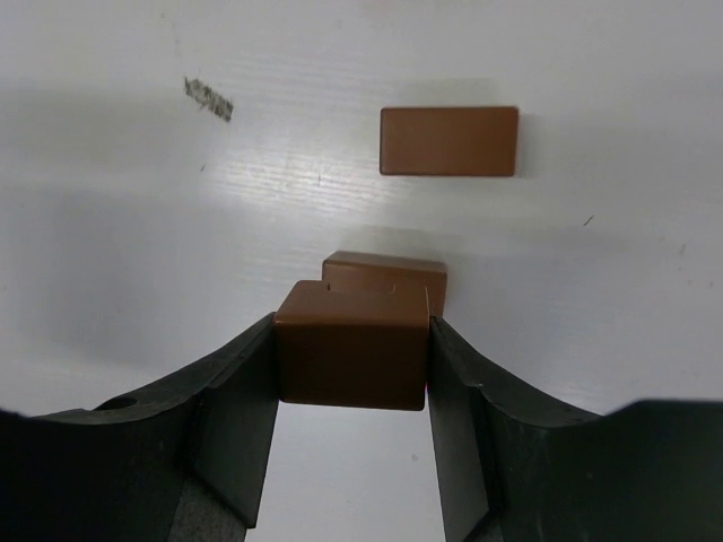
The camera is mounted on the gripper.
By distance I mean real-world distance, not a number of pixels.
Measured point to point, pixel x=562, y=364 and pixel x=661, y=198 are 95 mm apart.
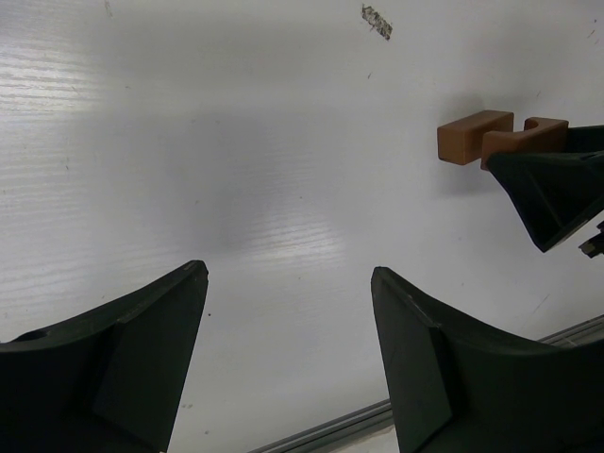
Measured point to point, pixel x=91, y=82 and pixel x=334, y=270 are 225 mm apart.
